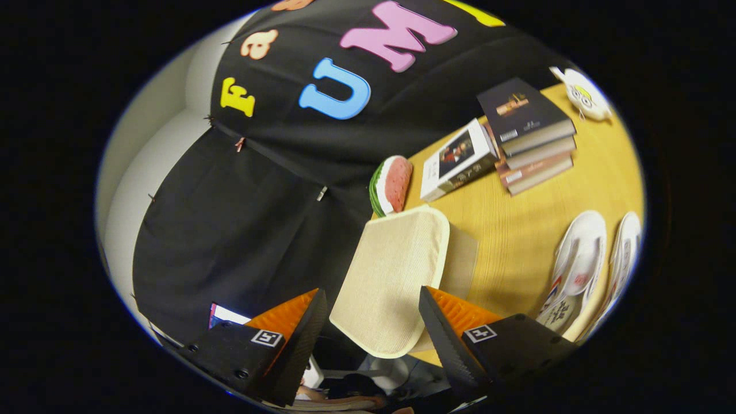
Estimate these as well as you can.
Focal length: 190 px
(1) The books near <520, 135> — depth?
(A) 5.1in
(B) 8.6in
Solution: B
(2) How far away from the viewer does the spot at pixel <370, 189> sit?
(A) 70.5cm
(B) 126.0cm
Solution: A
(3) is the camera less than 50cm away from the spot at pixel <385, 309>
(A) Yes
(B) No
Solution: A
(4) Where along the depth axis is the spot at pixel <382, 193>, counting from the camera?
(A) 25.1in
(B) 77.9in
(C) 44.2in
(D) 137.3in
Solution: A
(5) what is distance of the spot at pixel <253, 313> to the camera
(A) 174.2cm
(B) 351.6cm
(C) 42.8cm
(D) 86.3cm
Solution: D
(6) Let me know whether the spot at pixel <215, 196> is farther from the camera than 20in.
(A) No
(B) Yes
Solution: B
